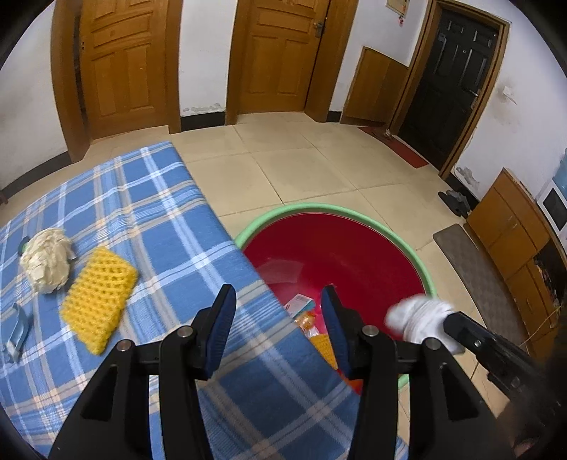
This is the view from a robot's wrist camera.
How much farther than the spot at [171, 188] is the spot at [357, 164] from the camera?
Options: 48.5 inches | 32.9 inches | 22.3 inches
48.5 inches
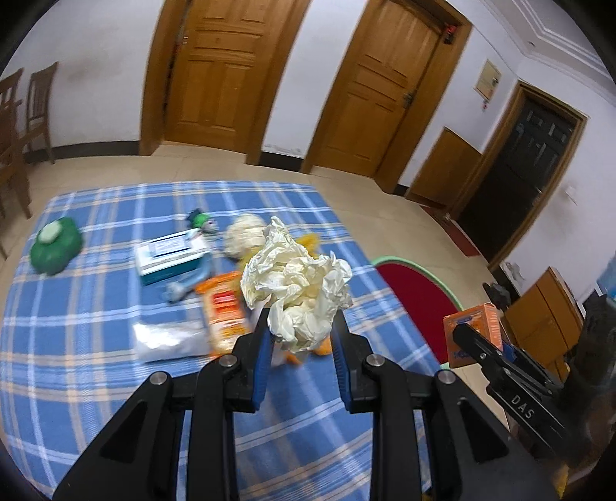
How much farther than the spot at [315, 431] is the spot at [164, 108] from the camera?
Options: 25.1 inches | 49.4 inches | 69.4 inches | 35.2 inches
49.4 inches
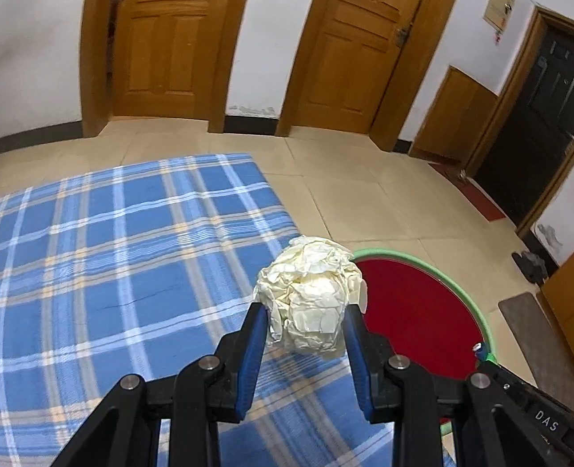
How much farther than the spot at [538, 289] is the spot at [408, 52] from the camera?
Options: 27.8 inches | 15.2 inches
15.2 inches
